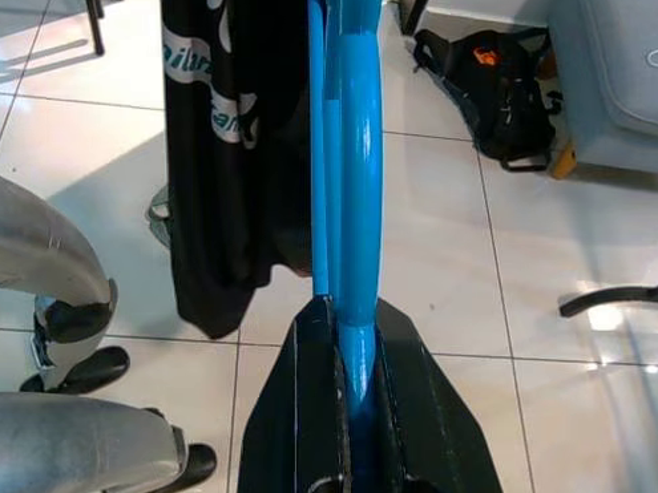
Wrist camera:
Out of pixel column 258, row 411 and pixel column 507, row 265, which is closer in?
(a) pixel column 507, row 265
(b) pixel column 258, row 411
(b) pixel column 258, row 411
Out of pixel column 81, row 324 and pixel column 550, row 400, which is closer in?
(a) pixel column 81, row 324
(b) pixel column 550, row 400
(a) pixel column 81, row 324
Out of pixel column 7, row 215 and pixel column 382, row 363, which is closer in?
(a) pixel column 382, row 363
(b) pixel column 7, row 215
(a) pixel column 382, row 363
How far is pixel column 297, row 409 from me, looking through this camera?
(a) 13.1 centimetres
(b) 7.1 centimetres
(b) 7.1 centimetres
